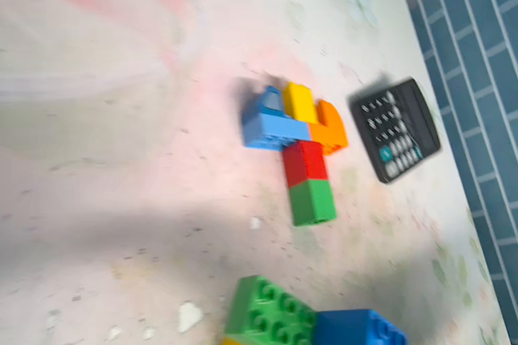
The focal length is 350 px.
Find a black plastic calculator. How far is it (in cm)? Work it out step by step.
Location: (390, 113)
Edges: (381, 90), (412, 167)
Apparent size = √((412 − 381)² + (167 − 90)²) = 83 px
Physical size ≈ 11.5 cm
Depth = focal length × physical size ÷ apparent size = 350 × 11.5 ÷ 83 = 48.5 cm
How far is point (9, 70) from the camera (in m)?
0.224
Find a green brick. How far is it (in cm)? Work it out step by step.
Location: (311, 196)
Edges: (308, 180), (315, 223)
Apparent size = √((315 − 308)² + (223 − 180)²) = 44 px
Physical size ≈ 4.0 cm
Depth = focal length × physical size ÷ apparent size = 350 × 4.0 ÷ 44 = 31.8 cm
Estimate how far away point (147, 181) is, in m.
0.265
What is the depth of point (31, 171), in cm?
21.8
